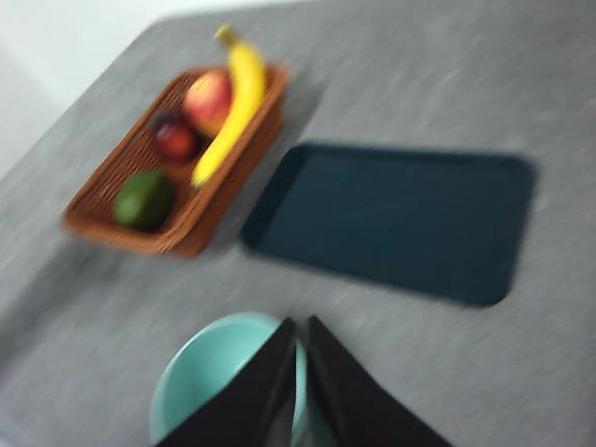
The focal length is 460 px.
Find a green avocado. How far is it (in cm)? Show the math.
Location: (143, 201)
Opposite edges: (137, 229), (150, 170)
Apparent size = √((150 - 137)² + (229 - 170)²) = 60 px
True size ≈ 7.2 cm
Depth = focal length × true size / apparent size = 460 × 7.2 / 60 = 55.2 cm
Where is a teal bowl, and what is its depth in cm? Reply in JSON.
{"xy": [207, 362], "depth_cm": 38.4}
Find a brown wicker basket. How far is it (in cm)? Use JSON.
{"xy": [184, 233], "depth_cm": 45.3}
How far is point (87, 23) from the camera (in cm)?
98.8
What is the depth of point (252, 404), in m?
0.080
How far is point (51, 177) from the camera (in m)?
0.729
